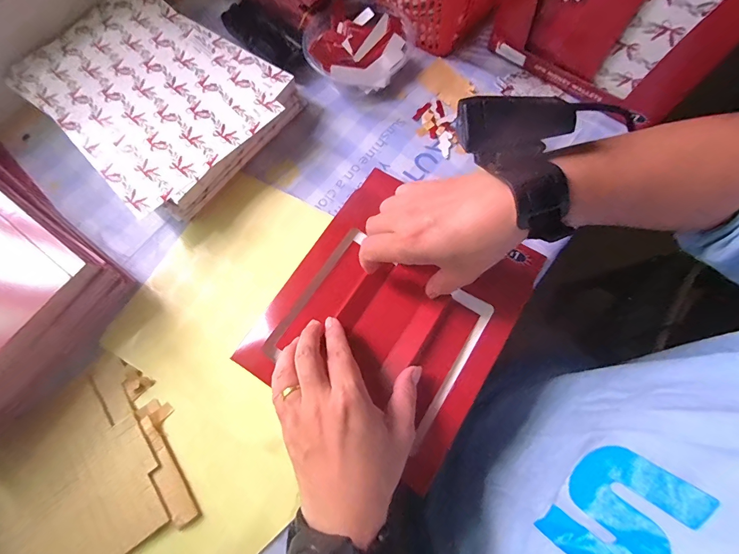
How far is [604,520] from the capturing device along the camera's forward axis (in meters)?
0.216

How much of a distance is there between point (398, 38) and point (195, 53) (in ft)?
0.715

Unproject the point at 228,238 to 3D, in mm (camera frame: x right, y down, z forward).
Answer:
(-144, -39, 379)

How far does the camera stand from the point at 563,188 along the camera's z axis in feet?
0.774

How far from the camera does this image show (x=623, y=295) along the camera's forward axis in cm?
62.6

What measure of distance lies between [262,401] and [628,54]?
45.8cm

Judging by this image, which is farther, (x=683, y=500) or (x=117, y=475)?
(x=117, y=475)

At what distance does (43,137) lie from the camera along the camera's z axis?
42.4 centimetres

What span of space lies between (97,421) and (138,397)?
0.121ft

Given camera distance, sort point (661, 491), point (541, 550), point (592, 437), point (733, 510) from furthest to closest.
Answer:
point (592, 437), point (541, 550), point (661, 491), point (733, 510)

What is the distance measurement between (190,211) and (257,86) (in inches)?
5.72

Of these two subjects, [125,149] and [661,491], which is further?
[125,149]

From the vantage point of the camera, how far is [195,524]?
0.299 meters

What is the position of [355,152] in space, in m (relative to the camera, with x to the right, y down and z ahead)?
(-0.015, -0.135, 0.401)

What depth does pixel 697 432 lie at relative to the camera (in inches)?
8.24

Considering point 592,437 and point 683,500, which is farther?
point 592,437

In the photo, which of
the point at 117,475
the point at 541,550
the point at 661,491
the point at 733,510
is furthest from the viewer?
the point at 117,475

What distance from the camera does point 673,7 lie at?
0.296 meters

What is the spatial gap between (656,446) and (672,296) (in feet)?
1.595

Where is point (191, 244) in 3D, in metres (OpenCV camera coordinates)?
(-0.181, -0.033, 0.378)

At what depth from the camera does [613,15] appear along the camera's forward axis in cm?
36.4

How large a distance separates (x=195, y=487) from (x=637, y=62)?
1.779 feet

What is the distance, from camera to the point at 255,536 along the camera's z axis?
29.5 cm
